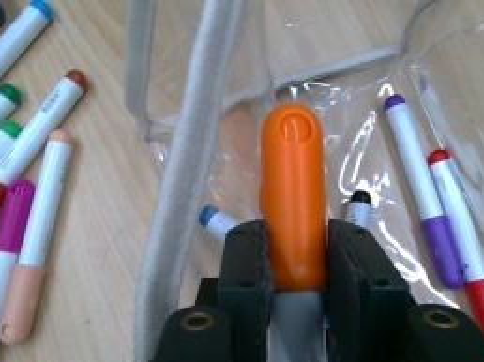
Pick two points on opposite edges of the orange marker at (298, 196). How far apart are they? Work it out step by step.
Actual size ≈ 2.0 cm
Edges: (259, 196), (325, 196)
Apparent size = 325 - 259 = 66 px
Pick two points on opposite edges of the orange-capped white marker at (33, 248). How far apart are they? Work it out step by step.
Actual size ≈ 13.2 cm
Edges: (12, 343), (61, 131)
Apparent size = √((61 - 12)² + (343 - 131)²) = 218 px
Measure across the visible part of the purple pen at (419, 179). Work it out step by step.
Actual size ≈ 13.3 cm
Edges: (392, 97), (456, 287)
Apparent size = √((456 - 392)² + (287 - 97)²) = 200 px
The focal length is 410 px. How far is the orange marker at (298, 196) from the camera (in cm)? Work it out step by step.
Depth = focal length · actual size / apparent size = 410 · 2.0 / 66 = 12.4 cm
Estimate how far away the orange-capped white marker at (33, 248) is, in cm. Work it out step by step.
Depth = focal length · actual size / apparent size = 410 · 13.2 / 218 = 24.8 cm
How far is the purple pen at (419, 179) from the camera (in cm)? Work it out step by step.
Depth = focal length · actual size / apparent size = 410 · 13.3 / 200 = 27.3 cm
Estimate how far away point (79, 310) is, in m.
0.253
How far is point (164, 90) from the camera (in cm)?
28.4
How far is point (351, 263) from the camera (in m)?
0.087
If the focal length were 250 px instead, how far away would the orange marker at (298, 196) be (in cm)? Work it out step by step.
Depth = focal length · actual size / apparent size = 250 · 2.0 / 66 = 7.6 cm
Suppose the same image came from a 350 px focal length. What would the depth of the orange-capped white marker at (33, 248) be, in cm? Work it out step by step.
Depth = focal length · actual size / apparent size = 350 · 13.2 / 218 = 21.2 cm
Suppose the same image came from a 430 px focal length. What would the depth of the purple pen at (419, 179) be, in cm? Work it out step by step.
Depth = focal length · actual size / apparent size = 430 · 13.3 / 200 = 28.6 cm
